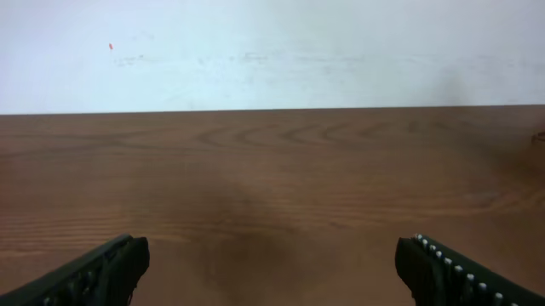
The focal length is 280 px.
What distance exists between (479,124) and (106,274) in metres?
0.917

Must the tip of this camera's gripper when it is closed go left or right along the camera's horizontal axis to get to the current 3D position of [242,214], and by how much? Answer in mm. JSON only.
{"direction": "left", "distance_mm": 58}

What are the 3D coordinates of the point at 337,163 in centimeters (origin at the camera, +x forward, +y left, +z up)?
(61.1, -13.8, -2.3)

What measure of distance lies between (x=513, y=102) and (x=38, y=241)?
1.207m

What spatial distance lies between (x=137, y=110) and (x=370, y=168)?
564 millimetres

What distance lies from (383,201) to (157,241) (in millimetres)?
424

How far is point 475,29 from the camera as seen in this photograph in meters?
0.640

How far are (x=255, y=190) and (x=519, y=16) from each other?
28.59 inches

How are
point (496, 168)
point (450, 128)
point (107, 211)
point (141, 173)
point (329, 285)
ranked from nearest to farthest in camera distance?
point (329, 285) < point (107, 211) < point (141, 173) < point (496, 168) < point (450, 128)

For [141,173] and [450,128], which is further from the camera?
[450,128]

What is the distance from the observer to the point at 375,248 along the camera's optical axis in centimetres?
47.8

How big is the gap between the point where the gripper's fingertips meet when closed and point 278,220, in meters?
0.415

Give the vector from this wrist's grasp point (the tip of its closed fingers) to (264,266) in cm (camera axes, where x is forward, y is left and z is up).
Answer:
(34.6, 1.6, -14.8)

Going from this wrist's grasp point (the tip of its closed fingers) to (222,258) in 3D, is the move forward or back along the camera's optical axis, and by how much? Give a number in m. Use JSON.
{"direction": "forward", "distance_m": 0.350}

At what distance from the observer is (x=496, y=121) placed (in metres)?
0.770

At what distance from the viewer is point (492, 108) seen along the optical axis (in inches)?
32.01

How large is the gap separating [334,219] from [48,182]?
1.781 ft

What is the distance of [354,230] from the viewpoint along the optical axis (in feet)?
1.640

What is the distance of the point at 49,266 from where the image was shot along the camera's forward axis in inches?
16.32

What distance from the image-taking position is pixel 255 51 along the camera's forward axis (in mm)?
606

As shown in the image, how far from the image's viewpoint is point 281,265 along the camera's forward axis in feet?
1.460

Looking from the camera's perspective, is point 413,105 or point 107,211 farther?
point 413,105

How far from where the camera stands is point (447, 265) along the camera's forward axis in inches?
3.00

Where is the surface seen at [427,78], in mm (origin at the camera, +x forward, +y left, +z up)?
(723, -403, 197)

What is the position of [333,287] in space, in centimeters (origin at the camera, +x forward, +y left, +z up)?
(42.8, -9.1, -20.9)

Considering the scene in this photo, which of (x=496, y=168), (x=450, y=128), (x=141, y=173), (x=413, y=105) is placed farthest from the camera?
(x=413, y=105)
